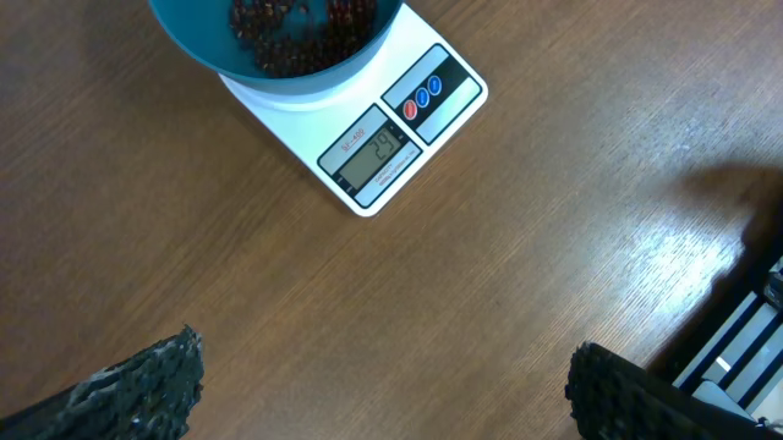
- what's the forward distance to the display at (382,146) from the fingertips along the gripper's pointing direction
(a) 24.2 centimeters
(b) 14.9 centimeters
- a
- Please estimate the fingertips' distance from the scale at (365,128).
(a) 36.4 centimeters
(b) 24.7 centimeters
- b
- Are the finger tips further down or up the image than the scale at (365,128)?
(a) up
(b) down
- b
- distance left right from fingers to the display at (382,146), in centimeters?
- left by 0.8 centimeters
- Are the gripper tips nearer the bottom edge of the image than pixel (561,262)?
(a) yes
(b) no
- a
